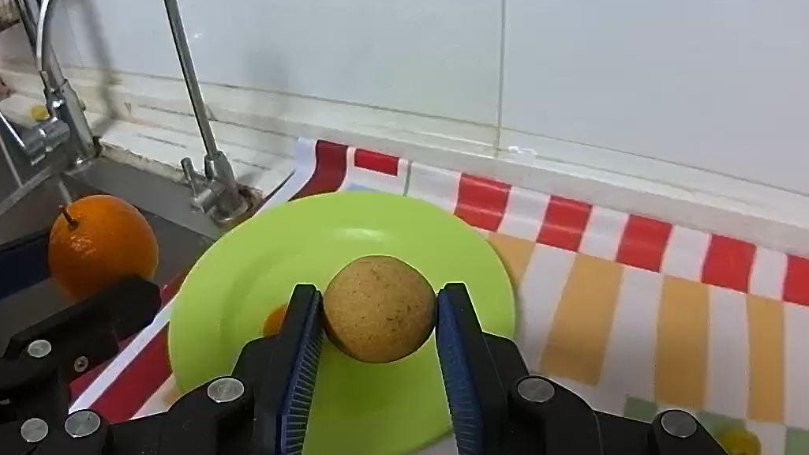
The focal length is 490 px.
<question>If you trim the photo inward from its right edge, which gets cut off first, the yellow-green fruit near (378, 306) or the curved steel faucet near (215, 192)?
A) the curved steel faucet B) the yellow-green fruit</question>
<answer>B</answer>
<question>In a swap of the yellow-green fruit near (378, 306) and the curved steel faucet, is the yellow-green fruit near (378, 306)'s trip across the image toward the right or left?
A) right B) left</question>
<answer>B</answer>
